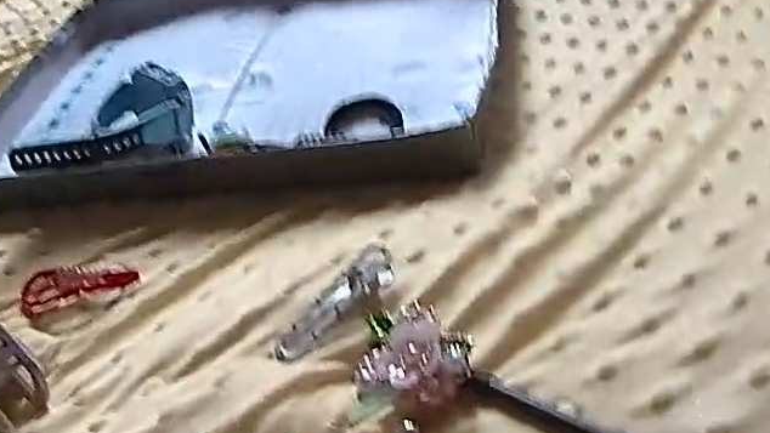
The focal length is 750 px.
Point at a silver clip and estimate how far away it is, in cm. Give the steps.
Location: (367, 274)
Opposite edges: (279, 360), (390, 256)
Apparent size = sqrt((390 - 279)^2 + (360 - 256)^2) = 152 px
True size ≈ 5.7 cm
Depth = focal length * true size / apparent size = 750 * 5.7 / 152 = 28.1 cm
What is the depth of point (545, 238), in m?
0.276
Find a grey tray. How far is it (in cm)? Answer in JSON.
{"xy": [279, 39], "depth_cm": 50.2}
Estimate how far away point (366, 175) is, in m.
0.357
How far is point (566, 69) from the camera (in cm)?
38.9
